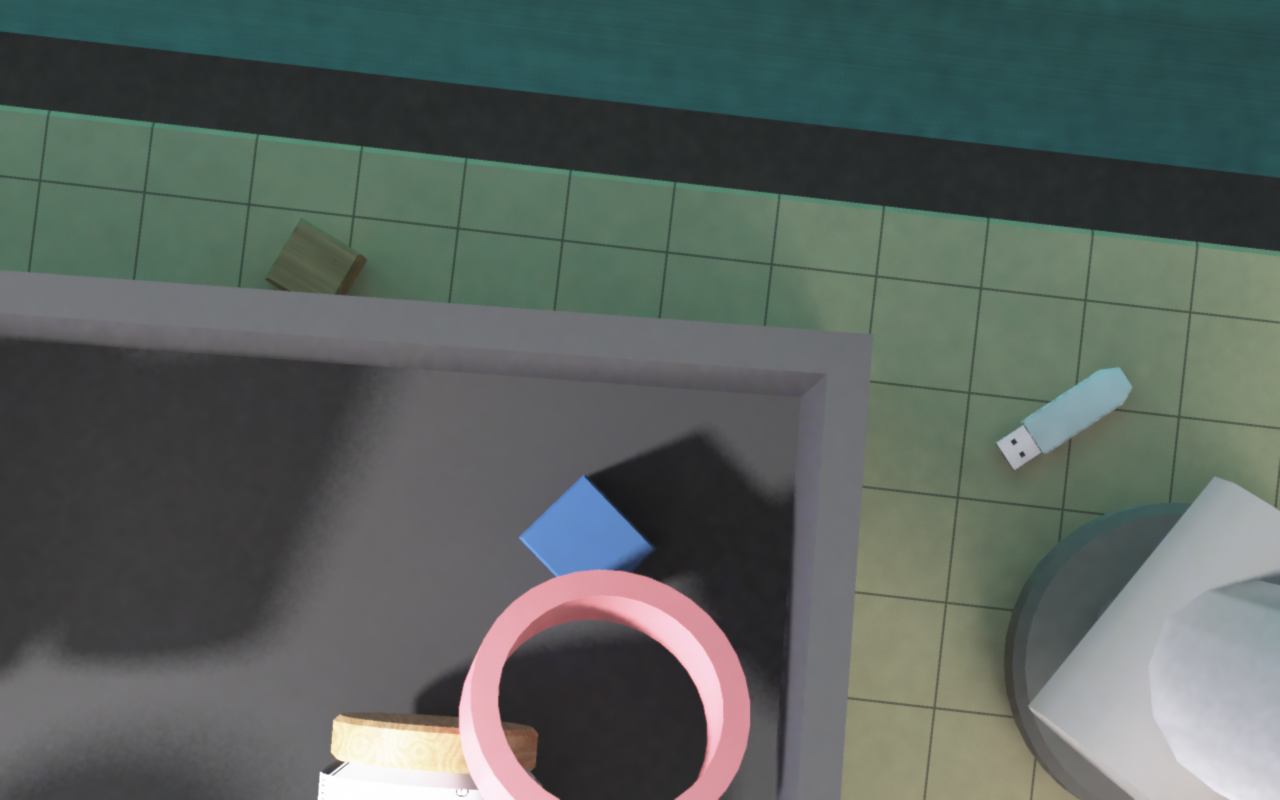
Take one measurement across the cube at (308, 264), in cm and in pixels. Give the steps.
Actual span ≈ 2.7 cm
Edges: (283, 249), (349, 288)
Apparent span = √((349 − 283)² + (288 − 249)²) = 77 px
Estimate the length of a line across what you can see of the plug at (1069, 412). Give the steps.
Actual span ≈ 5.1 cm
Edges: (1004, 456), (1125, 377)
Apparent span = √((1125 − 1004)² + (456 − 377)²) = 145 px
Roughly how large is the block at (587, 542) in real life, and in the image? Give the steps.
Actual span ≈ 3.1 cm
Edges: (555, 574), (620, 511)
Apparent span = √((620 − 555)² + (574 − 511)²) = 91 px
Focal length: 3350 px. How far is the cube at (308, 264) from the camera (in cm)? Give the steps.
Depth = focal length × actual span ÷ apparent span = 3350 × 2.7 ÷ 77 = 117.5 cm
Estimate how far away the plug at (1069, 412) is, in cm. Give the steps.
Depth = focal length × actual span ÷ apparent span = 3350 × 5.1 ÷ 145 = 117.8 cm
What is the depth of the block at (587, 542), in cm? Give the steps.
Depth = focal length × actual span ÷ apparent span = 3350 × 3.1 ÷ 91 = 114.1 cm
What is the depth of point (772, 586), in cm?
119.1
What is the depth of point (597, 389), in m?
1.194
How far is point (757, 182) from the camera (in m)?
1.851
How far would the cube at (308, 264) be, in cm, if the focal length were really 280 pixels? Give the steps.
Depth = focal length × actual span ÷ apparent span = 280 × 2.7 ÷ 77 = 9.8 cm
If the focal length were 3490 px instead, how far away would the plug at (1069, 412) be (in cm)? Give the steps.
Depth = focal length × actual span ÷ apparent span = 3490 × 5.1 ÷ 145 = 122.8 cm
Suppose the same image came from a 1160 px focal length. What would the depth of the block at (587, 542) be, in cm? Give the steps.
Depth = focal length × actual span ÷ apparent span = 1160 × 3.1 ÷ 91 = 39.5 cm
